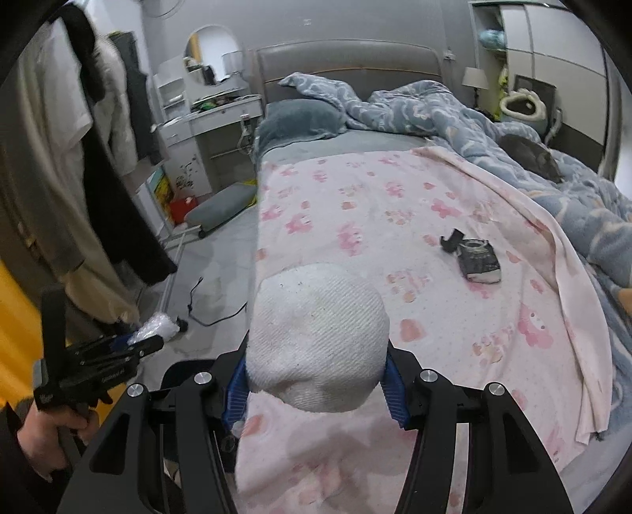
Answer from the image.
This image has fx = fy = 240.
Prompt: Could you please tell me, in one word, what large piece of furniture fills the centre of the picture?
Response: Bed

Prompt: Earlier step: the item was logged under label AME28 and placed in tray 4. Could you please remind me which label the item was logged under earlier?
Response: The item was logged under label AME28.

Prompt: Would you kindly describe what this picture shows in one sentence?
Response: A gripper holds a white cloth-like bundle over a bed with a pink patterned sheet and a rumpled blue blanket, in a bedroom with clothes hanging on the left and a white dressing table behind.

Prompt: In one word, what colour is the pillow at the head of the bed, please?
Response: Grey

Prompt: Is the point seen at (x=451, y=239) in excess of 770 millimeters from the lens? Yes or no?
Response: No

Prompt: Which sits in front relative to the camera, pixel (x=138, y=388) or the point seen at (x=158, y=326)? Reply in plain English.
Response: The closer one is pixel (x=138, y=388).

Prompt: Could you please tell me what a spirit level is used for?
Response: Checking that surfaces are level

